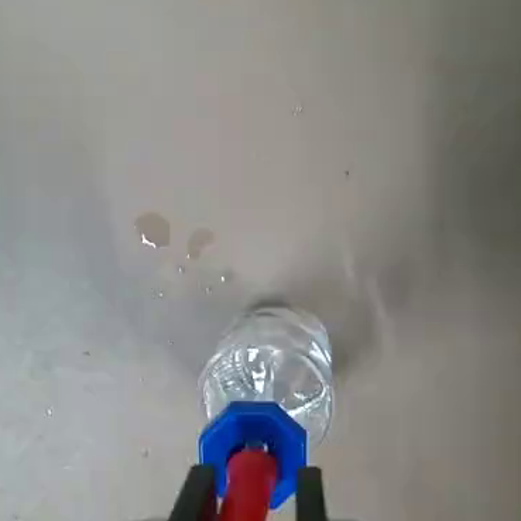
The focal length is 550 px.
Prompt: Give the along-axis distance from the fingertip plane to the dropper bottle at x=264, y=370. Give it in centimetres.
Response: 5.3 centimetres

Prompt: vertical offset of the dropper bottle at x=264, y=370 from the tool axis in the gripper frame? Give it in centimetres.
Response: up 2.3 centimetres

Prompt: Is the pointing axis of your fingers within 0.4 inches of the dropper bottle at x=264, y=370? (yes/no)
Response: no

